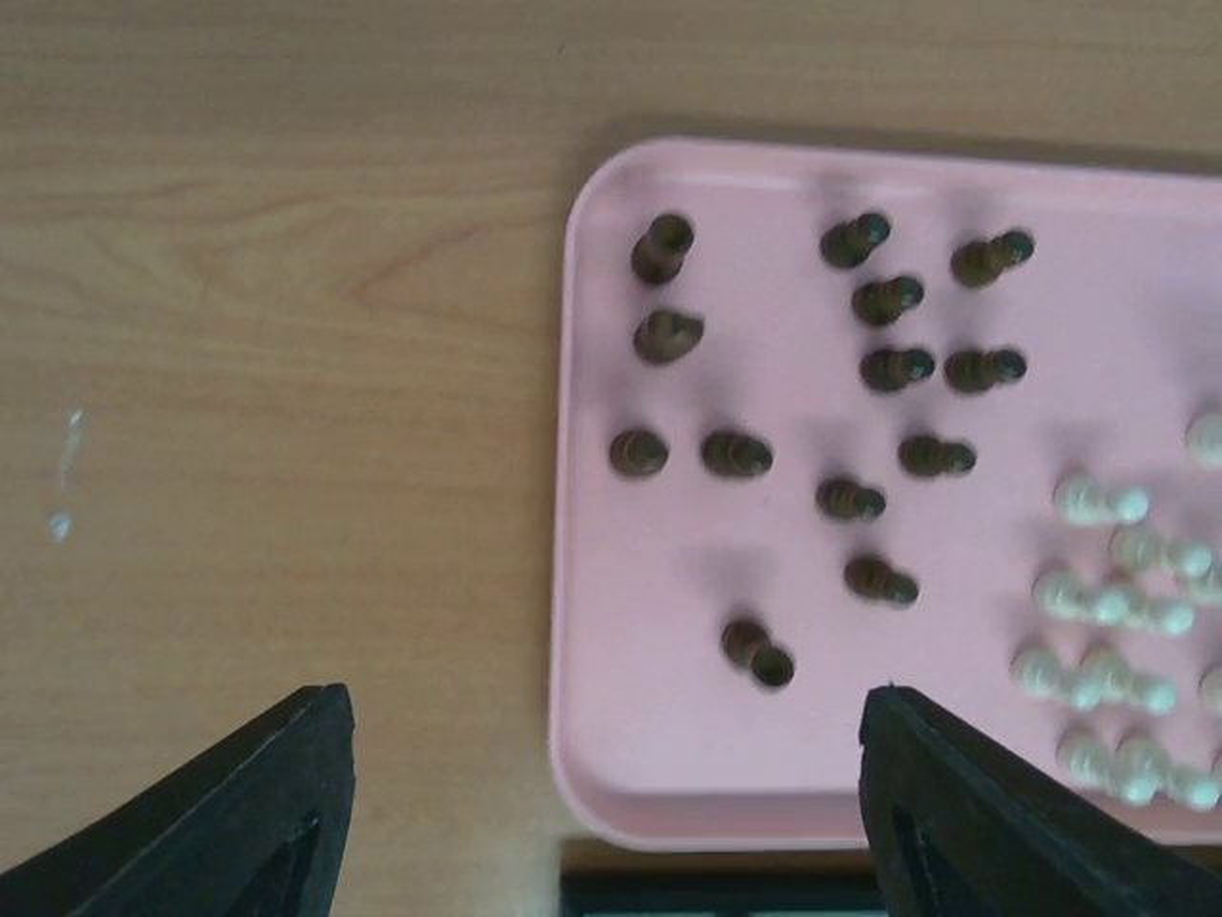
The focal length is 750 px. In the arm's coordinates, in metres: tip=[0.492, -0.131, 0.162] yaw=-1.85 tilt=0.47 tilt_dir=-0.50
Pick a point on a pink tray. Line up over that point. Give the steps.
Pink tray: at (676, 755)
Spot straight below the gripper: (561, 585)
Error right in the image ≈ 0.038 m
Error up in the image ≈ -0.058 m
Image right, in the arm's axes = (cos(yaw), sin(yaw)) = (cos(-1.85), sin(-1.85)) = (-0.276, -0.961)
Image up, in the arm's axes = (-sin(yaw), cos(yaw)) = (0.961, -0.276)
Move = error right × image right + error up × image up = 0.038 × (-0.276, -0.961) + (-0.058) × (0.961, -0.276) = (-0.066, -0.021) m
Goal = tip + move = (0.492, -0.131) + (-0.066, -0.021) = (0.426, -0.152) m
Distance to move = √((-0.066)² + (-0.021)²) = 0.069 m
Lined up before the move (within 0.02 m)? 0.069 ≥ 0.02, so no
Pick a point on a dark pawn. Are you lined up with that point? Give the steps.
Dark pawn: at (659, 249)
Spot straight below the gripper: (561, 585)
Error right in the image ≈ 0.027 m
Error up in the image ≈ 0.096 m
Image right, in the arm's axes = (cos(yaw), sin(yaw)) = (cos(-1.85), sin(-1.85)) = (-0.276, -0.961)
Image up, in the arm's axes = (-sin(yaw), cos(yaw)) = (0.961, -0.276)
Move = error right × image right + error up × image up = 0.027 × (-0.276, -0.961) + 0.096 × (0.961, -0.276) = (0.085, -0.052) m
Goal = tip + move = (0.492, -0.131) + (0.085, -0.052) = (0.577, -0.183) m
Distance to move = √(0.085² + (-0.052)²) = 0.100 m
Lined up (within 0.02 m)? 0.100 ≥ 0.02, so no
